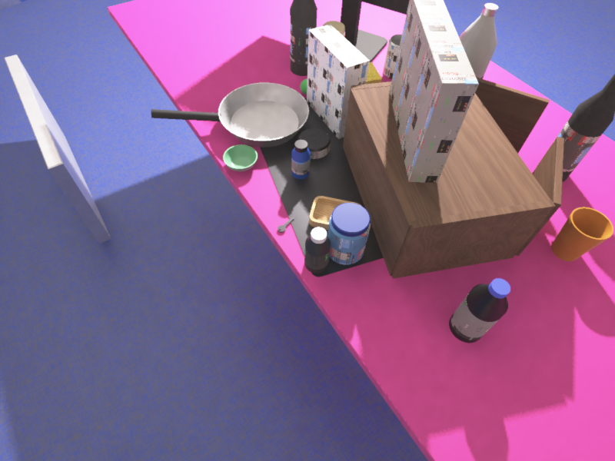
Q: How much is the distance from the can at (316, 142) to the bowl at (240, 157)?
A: approx 198 millimeters
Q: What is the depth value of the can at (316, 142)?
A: Depth: 1040 millimeters.
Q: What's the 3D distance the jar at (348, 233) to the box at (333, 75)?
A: About 439 millimeters.
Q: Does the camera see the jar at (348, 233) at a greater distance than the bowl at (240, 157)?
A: No.
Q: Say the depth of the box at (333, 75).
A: The box at (333, 75) sits about 997 millimeters away.
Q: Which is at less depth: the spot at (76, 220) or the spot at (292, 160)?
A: It's the spot at (292, 160).
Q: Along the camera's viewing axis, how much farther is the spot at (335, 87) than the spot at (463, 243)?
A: Approximately 216 millimeters.
